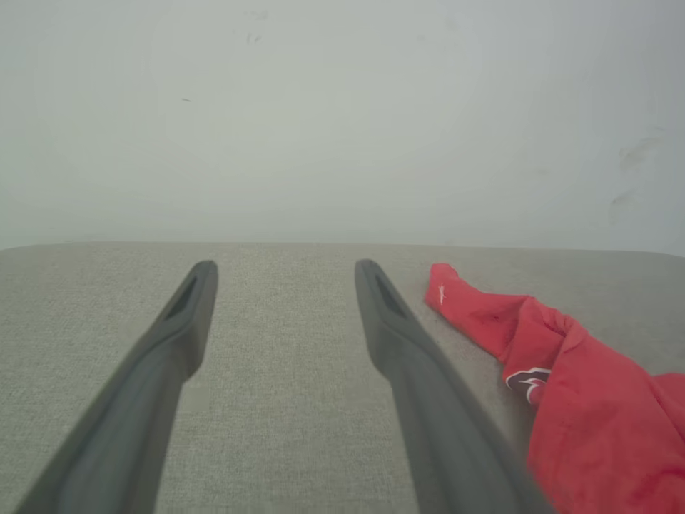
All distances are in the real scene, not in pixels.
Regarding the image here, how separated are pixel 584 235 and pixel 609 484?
0.720 meters

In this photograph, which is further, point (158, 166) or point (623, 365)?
point (158, 166)

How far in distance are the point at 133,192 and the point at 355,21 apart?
0.463 metres

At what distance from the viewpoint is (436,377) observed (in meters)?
0.070

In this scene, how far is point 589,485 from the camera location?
0.206 metres

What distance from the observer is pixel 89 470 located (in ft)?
0.159

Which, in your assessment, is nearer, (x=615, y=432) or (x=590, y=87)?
(x=615, y=432)

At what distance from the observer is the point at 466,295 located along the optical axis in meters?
0.346

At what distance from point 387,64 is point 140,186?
1.515 ft

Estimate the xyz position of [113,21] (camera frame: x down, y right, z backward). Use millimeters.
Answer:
(-344, -331, -446)

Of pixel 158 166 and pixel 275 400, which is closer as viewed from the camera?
pixel 275 400

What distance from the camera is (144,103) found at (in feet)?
1.661

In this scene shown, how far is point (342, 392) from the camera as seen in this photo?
0.266 meters

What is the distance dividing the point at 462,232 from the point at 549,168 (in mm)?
196

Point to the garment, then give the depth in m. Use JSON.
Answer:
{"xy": [586, 400], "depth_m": 0.232}

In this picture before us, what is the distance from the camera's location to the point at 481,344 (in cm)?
32.3

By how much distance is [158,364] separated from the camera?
6.7cm

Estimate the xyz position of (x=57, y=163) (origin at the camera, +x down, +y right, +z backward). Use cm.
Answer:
(-15.9, -48.2, -52.0)
